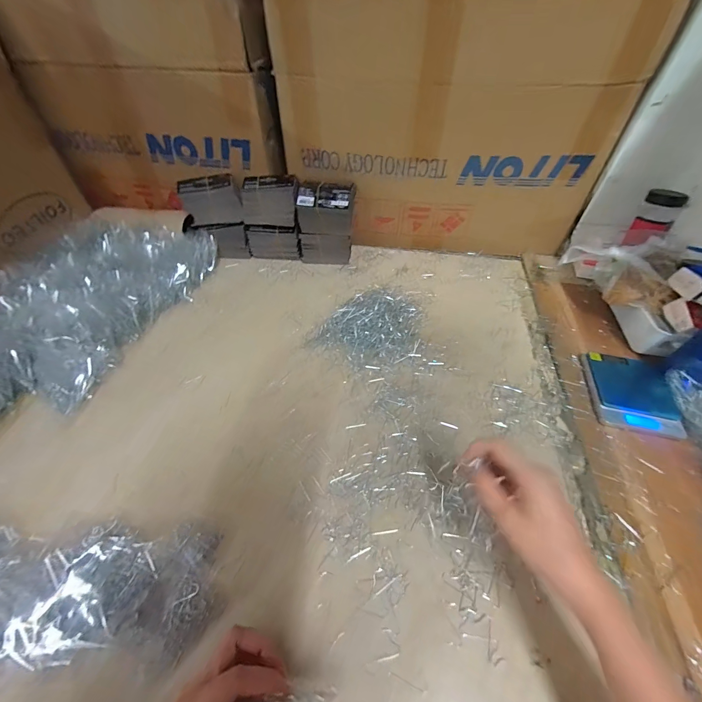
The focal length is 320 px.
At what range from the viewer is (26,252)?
65.2 centimetres

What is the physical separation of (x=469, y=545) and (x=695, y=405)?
386mm

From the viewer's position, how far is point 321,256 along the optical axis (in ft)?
2.203

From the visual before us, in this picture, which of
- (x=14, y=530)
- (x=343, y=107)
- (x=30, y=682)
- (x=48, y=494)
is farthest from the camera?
(x=343, y=107)

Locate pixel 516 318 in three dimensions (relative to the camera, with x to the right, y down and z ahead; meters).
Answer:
(0.295, -0.058, 0.579)

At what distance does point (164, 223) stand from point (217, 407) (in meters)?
0.478

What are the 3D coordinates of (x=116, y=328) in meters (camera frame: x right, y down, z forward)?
(-0.377, -0.036, 0.522)

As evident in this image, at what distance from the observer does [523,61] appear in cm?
46.3

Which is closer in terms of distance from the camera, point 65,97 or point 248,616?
point 248,616

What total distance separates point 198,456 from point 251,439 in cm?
6.8

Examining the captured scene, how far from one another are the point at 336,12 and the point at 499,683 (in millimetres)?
797

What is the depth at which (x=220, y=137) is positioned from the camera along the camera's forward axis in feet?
2.029

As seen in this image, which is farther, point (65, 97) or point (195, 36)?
point (65, 97)

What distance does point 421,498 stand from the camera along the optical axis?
1.251ft

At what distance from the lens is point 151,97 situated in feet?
1.912

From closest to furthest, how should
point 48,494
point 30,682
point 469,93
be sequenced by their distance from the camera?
point 30,682 → point 48,494 → point 469,93

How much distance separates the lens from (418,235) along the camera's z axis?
714 millimetres

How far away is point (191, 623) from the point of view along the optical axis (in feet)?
0.993

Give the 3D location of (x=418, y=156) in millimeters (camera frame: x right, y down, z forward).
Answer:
(121, -347, 580)

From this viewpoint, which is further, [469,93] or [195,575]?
[469,93]

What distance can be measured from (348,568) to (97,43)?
84.3cm

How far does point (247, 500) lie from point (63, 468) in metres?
0.249

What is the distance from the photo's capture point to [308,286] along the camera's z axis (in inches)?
25.46
